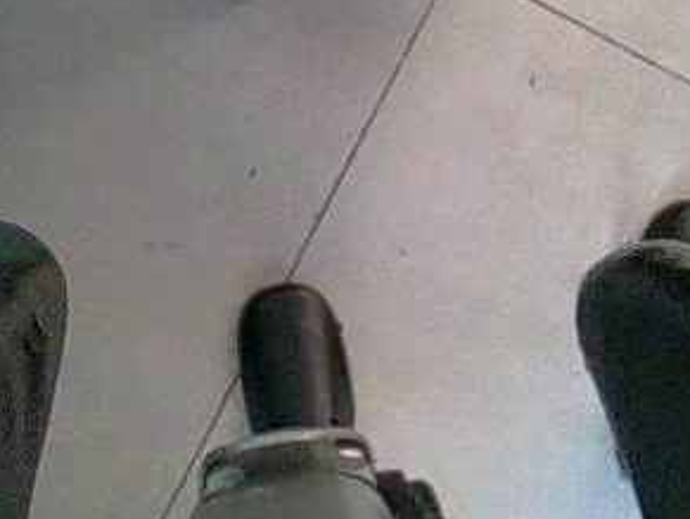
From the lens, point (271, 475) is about 31.0 cm away.
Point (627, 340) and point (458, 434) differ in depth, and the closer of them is point (627, 340).
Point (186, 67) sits 61.6 cm from the camera.
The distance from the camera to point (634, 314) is 9.8 cm.
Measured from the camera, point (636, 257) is 10.3 cm away.
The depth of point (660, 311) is 9.2 cm.
